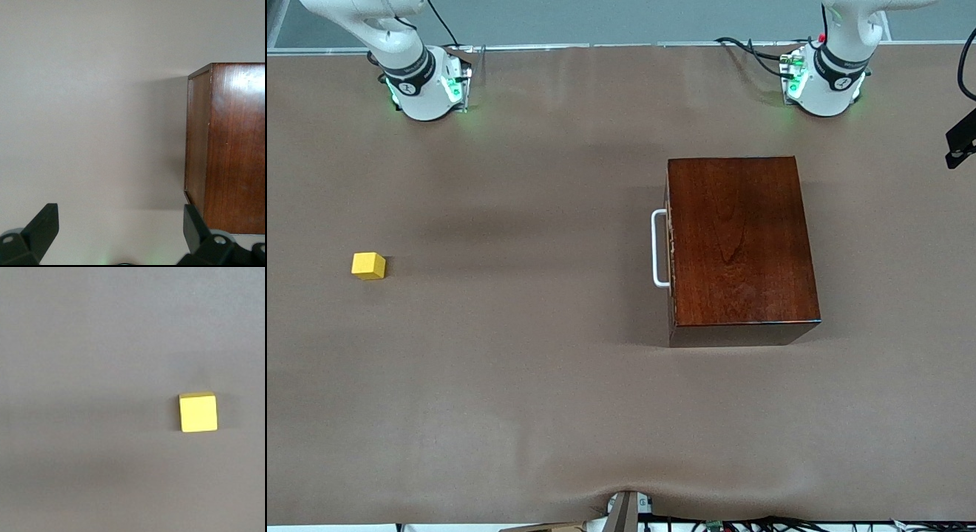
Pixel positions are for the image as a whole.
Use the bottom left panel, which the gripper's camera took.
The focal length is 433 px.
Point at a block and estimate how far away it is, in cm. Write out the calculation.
Pixel: (197, 412)
Endpoints: (198, 392), (198, 432)
Size in pixels = 432 - 392 = 40 px
True size: about 5.6 cm
Depth = focal length * true size / size in pixels = 433 * 5.6 / 40 = 60.6 cm
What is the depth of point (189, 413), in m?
0.60
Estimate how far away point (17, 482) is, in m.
0.68
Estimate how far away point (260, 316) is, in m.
0.62
